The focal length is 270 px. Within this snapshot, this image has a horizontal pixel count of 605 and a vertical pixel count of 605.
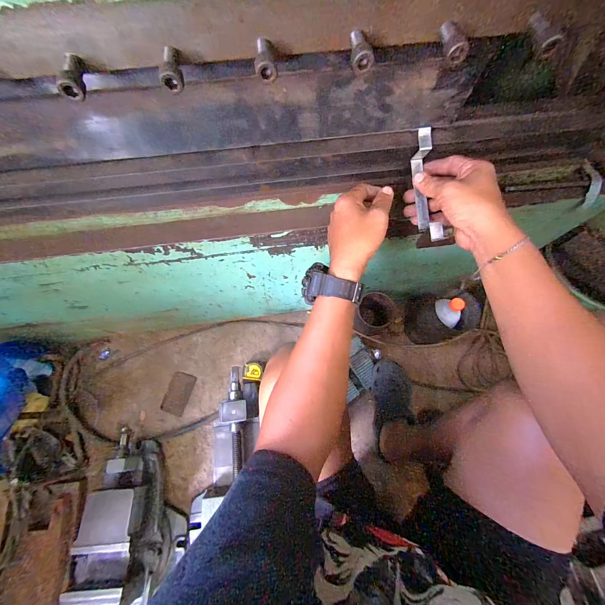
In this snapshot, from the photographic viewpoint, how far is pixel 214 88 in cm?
27.8

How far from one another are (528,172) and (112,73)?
0.56m

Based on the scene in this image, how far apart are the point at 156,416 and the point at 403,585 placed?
0.77 meters

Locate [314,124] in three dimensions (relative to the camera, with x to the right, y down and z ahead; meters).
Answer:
(0.015, -0.218, 0.334)

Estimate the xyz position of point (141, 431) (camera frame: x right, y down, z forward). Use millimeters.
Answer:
(-488, 391, 825)

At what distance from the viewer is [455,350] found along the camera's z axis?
2.733ft

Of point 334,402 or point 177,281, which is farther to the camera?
point 177,281

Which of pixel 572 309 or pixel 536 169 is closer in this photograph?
pixel 572 309

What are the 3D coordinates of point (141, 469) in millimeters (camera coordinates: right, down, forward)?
(-405, 421, 685)

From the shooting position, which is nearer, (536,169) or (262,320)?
(536,169)

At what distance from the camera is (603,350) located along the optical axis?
0.796ft

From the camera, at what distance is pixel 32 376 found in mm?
785

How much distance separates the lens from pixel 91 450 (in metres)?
0.81

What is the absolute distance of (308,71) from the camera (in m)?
0.27

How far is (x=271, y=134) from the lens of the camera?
1.117 ft

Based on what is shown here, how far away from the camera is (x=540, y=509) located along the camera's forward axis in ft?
1.12

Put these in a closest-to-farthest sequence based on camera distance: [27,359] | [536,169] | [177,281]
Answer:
1. [536,169]
2. [177,281]
3. [27,359]

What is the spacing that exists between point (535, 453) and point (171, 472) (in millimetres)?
831

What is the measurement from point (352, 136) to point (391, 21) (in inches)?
5.18

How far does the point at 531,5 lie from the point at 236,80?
265mm

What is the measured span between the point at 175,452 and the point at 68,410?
35.3 centimetres

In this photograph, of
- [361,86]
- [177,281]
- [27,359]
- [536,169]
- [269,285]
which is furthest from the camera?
[27,359]

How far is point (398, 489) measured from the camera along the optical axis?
2.265 feet
